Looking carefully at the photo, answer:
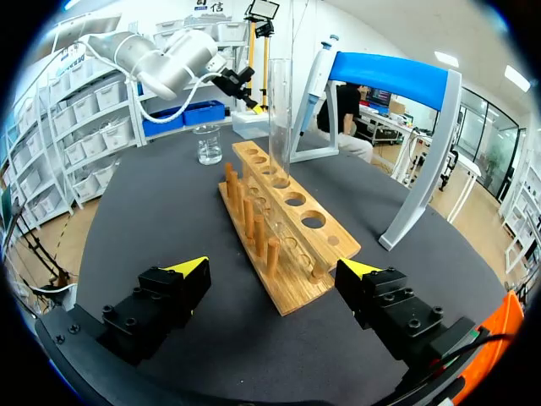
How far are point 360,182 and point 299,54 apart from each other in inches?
104.30

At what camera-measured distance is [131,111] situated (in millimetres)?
1130

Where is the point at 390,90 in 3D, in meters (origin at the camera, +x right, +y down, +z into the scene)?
(0.172, -0.158, 0.187)

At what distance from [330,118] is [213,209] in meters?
0.347

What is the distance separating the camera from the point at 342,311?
0.154 meters

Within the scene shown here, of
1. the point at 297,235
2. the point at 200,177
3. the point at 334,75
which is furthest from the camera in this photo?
the point at 200,177

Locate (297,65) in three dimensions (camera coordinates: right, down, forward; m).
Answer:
(0.341, -1.945, 2.094)

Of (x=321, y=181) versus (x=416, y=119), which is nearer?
(x=321, y=181)

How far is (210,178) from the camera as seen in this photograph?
0.351 m

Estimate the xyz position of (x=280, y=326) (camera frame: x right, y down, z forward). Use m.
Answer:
(0.006, 0.129, 0.144)

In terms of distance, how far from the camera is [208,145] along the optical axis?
371mm

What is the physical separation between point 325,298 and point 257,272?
83 millimetres

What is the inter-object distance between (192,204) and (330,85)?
0.375 metres

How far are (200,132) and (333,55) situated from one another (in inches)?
13.12

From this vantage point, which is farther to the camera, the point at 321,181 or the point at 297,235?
the point at 321,181

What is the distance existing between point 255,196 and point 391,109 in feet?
10.529

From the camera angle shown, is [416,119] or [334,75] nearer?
[334,75]

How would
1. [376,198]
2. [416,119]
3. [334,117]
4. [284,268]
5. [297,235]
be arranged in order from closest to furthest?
[297,235], [284,268], [376,198], [334,117], [416,119]

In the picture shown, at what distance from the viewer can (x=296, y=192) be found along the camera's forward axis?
17.8cm

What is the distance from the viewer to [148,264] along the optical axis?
186 millimetres

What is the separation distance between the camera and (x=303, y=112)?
334 millimetres

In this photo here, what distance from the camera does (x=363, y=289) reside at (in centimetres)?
6.9

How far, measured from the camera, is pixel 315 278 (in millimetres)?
165
